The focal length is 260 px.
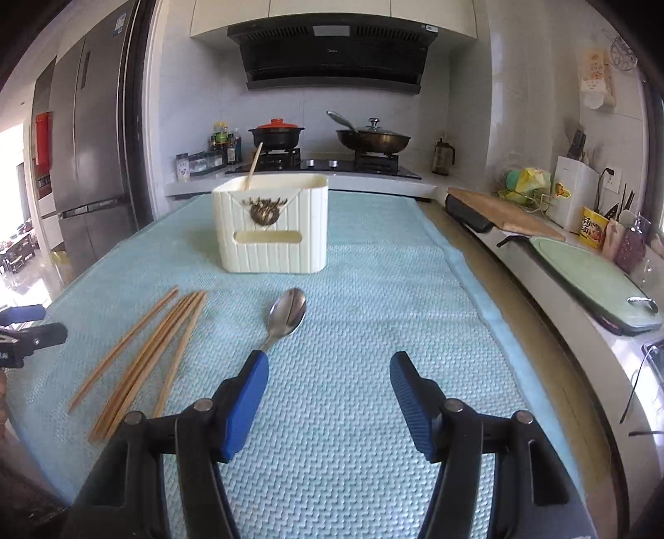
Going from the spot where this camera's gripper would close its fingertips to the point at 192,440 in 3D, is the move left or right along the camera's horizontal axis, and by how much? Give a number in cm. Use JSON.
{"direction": "left", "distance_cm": 4.0}

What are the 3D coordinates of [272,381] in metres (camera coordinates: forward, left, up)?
(0.218, 0.051, -0.086)

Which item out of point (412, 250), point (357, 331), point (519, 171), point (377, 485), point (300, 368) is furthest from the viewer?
point (519, 171)

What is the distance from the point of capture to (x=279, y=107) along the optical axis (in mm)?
1118

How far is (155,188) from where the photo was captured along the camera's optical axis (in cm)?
77.5

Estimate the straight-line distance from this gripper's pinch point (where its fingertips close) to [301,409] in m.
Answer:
0.10

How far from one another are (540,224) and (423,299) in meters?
0.44

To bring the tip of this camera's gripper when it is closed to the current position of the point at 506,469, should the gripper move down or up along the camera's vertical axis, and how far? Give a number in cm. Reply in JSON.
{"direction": "down", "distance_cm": 1.7}

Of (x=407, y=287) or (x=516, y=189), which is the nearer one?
(x=407, y=287)

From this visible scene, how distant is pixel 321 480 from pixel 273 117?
4.914 feet

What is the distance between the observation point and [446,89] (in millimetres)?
970

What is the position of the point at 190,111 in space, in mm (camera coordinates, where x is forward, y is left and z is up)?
(852, 641, 820)

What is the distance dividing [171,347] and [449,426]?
27.4 centimetres

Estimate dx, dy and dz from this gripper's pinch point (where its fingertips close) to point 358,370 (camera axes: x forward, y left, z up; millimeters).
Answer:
(103, -28, -42)

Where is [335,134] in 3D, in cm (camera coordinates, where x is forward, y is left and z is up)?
(119.7, -3.8, 82.0)

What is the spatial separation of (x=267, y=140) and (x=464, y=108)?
0.93m

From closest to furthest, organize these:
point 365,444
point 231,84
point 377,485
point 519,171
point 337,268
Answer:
point 377,485, point 365,444, point 337,268, point 519,171, point 231,84

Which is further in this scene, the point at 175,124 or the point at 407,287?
the point at 175,124

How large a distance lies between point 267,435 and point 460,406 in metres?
0.16

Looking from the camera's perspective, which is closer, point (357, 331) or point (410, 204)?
point (357, 331)

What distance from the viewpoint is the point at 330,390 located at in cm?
21.2

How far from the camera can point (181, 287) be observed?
340mm

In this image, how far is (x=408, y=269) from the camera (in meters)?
0.40

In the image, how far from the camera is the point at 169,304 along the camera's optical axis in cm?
30.3

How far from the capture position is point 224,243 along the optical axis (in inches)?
13.62

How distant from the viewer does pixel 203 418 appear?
66mm

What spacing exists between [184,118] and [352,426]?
1.27 meters
